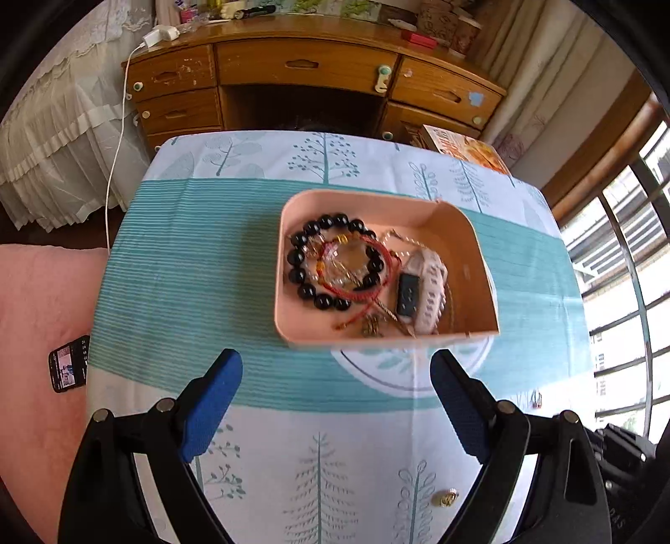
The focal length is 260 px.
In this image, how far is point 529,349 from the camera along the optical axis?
9.04 inches

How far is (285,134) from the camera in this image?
0.30 meters

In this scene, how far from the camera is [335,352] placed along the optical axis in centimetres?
20.6

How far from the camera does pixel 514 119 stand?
0.54 meters

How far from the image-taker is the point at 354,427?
18.4cm

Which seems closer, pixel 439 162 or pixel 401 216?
pixel 401 216

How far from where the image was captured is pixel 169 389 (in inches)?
6.78

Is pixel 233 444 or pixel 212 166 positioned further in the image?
pixel 212 166

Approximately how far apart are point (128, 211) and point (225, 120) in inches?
25.35

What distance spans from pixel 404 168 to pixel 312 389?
0.28 meters

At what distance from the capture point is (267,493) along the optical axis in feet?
0.50

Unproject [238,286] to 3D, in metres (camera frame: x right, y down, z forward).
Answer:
(-0.083, 0.002, 0.216)

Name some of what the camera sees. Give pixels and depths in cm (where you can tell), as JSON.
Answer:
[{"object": "box", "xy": [293, 301], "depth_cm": 21.6}, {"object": "red cord bracelet", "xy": [379, 268]}, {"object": "white watch strap", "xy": [431, 284], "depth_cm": 17.9}, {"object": "glossy black bead bracelet", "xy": [308, 251]}]

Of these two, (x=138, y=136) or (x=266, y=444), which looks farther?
(x=138, y=136)

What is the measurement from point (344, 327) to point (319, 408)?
70 millimetres

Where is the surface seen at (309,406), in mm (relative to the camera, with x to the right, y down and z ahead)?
(-19, 97, 187)

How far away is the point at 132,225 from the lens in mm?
223

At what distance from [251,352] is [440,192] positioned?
0.29 meters
